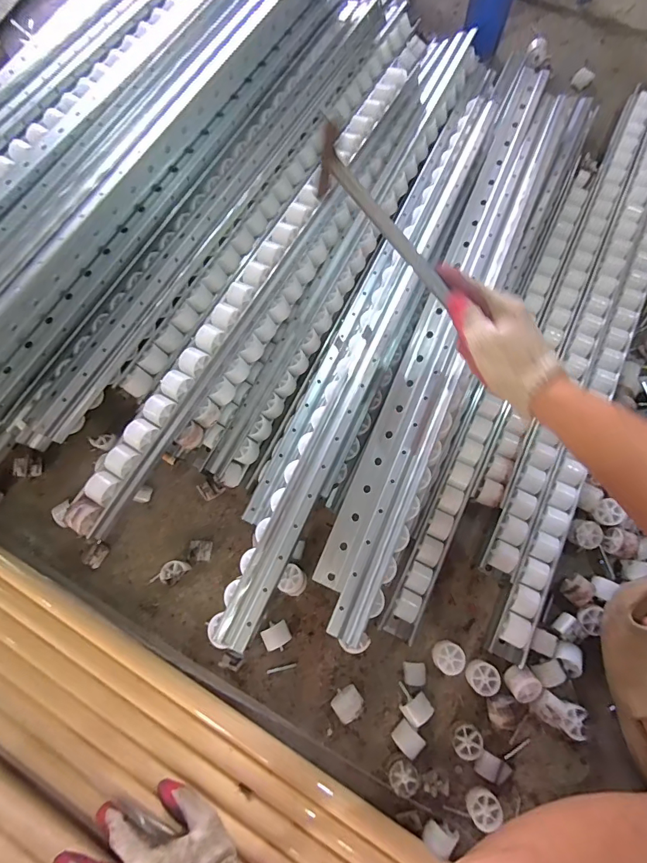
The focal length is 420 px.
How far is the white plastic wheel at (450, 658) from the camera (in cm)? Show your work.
Opposite edges: (448, 640), (448, 676)
Real size: about 4.5 cm
Size in pixels = 676 - 640 = 36 px
Depth = focal length * real size / size in pixels = 420 * 4.5 / 36 = 52.5 cm
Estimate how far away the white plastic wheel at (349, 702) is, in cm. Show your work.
Opposite edges: (338, 690), (357, 719)
Real size: about 4.2 cm
Size in pixels = sqrt((357 - 338)^2 + (719 - 690)^2) = 35 px
Depth = focal length * real size / size in pixels = 420 * 4.2 / 35 = 50.4 cm
